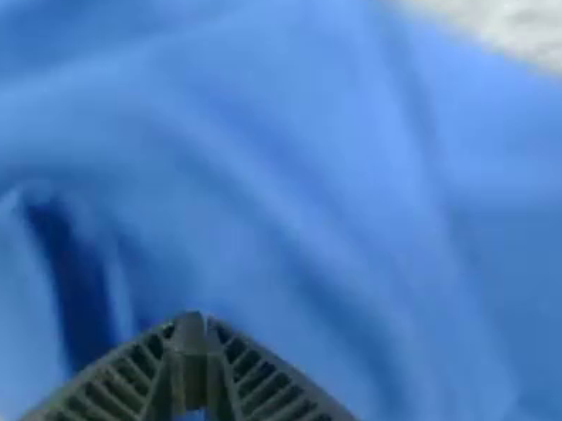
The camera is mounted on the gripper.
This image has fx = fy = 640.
Say the depth of the surface at (230,238).
About 14.2 centimetres.
Report the point-to-point distance between the blue shirt at (345,172) and the surface at (36,65).
About 7.4 centimetres.
Tell me how far it is between the surface at (172,373) and the surface at (230,238).
About 3.8 centimetres.
Range to the surface at (102,94)?
About 13.9 centimetres.
Need the farther of the surface at (172,373) and the surface at (36,65) from the camera.
The surface at (36,65).
